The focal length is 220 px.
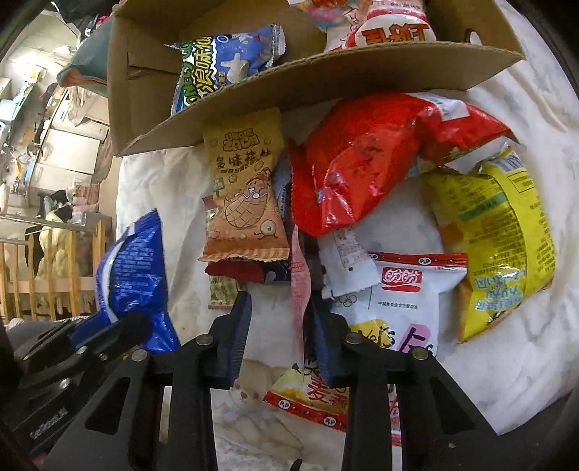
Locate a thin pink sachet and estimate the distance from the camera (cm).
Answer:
(300, 283), 10.4 cm

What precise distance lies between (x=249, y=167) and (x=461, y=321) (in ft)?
0.520

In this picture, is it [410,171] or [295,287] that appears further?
[295,287]

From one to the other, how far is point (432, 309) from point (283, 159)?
0.123 m

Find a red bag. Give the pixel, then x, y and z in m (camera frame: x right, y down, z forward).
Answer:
[362,156], at (0.031, -0.032, 0.076)

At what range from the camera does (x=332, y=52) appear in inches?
2.54

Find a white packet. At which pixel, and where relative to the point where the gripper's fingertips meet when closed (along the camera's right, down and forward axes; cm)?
[398, 301], offset (5.4, -0.8, -3.8)

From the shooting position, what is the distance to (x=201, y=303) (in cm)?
18.4

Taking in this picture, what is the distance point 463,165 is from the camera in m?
0.090

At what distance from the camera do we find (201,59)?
121 millimetres

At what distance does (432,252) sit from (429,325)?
0.157ft

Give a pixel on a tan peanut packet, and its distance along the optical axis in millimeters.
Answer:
[242,188], 137 millimeters

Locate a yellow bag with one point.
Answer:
(499, 246)

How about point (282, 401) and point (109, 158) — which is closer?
point (282, 401)

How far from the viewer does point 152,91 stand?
0.517 feet

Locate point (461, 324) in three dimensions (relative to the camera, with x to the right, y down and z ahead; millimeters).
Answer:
(96, 44, 83)

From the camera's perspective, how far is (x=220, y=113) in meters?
0.124

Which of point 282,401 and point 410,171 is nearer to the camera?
point 410,171

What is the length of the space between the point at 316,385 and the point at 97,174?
2.683 metres

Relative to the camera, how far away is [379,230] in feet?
0.415

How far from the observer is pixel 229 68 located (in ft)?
0.411

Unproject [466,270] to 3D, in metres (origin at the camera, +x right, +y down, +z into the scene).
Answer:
(0.099, 0.016, 0.088)
